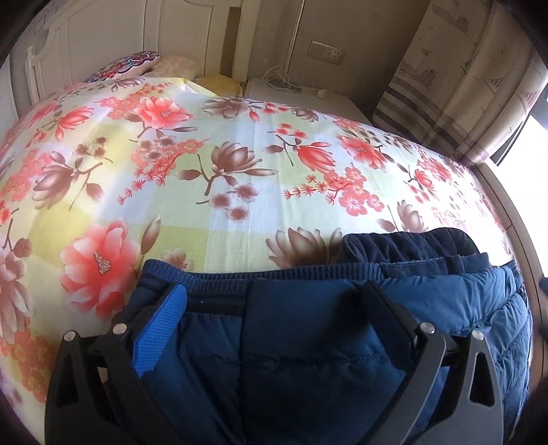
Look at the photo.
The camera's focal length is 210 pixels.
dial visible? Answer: no
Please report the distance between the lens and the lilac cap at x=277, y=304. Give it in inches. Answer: I can't answer that: there isn't a lilac cap in the photo.
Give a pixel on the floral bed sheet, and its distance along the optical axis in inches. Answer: x=205, y=164, 8.0 in
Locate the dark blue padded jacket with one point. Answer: x=308, y=342
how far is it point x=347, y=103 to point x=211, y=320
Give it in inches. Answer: roughly 40.9 in
